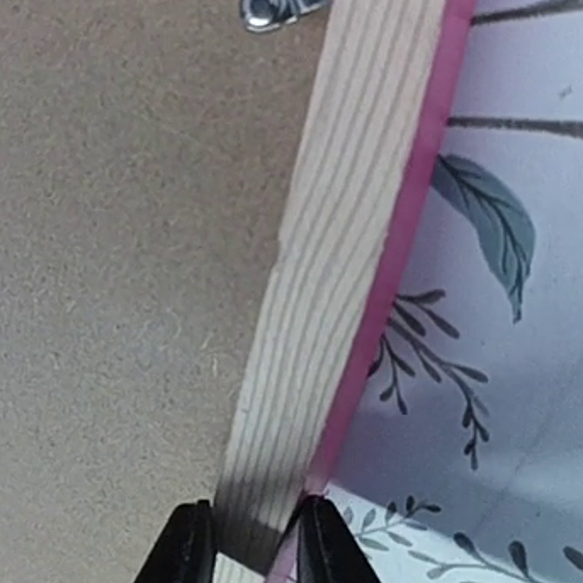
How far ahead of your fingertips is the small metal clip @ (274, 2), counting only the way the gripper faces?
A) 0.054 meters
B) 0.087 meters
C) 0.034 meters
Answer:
C)
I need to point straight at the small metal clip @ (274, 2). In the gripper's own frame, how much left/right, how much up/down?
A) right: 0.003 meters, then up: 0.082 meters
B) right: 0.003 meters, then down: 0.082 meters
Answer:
A)
